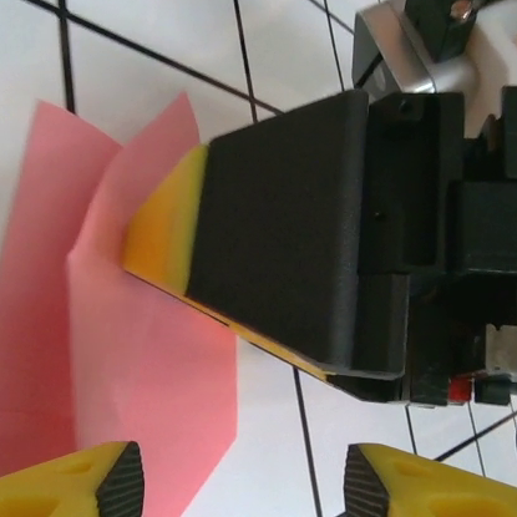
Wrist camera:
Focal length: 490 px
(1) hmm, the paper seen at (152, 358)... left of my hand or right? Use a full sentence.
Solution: Aligning the TCP with the paper seen at (152, 358) requires a shift to the left.
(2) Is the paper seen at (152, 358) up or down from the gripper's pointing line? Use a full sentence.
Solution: In the gripper frame, pointing straight at the paper seen at (152, 358) requires the gripper to move down.
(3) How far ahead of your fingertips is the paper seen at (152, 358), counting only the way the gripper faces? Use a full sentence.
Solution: The remaining forward travel before the fingers are even with the paper seen at (152, 358) is 68 millimeters.
